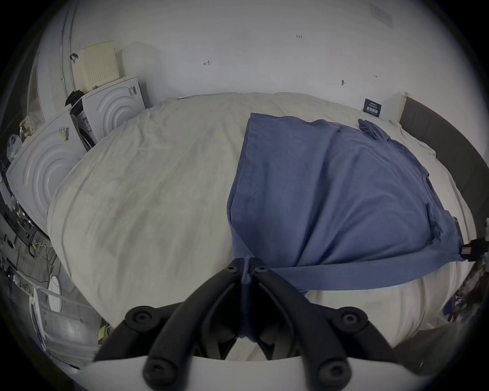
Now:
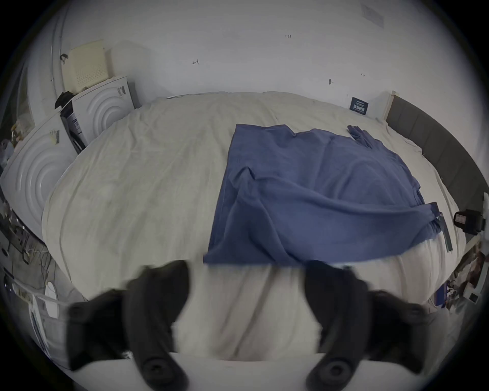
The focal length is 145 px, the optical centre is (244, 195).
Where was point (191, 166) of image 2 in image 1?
[199, 164]
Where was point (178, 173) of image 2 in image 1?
[184, 171]
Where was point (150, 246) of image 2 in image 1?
[149, 249]
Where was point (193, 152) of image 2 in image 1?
[201, 150]
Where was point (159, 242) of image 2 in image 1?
[159, 244]
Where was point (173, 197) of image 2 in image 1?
[177, 196]
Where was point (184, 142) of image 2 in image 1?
[193, 139]
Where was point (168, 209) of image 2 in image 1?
[171, 209]
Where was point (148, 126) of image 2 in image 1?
[157, 125]
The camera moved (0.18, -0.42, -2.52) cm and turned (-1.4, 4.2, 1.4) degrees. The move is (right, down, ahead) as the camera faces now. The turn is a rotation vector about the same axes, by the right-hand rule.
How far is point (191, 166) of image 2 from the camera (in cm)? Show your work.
Match in image 1: (199, 164)
Lens distortion: small
Corrected for the turn = (199, 164) rotated by (1.4, -4.2, -1.4) degrees = (186, 161)
Disparity in x = 186 - 191 = -5 px, too small to triangulate
Depth ~ 27.0 cm
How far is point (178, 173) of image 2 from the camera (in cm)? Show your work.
Match in image 1: (184, 171)
Lens distortion: too large to triangulate
Depth ~ 26.0 cm
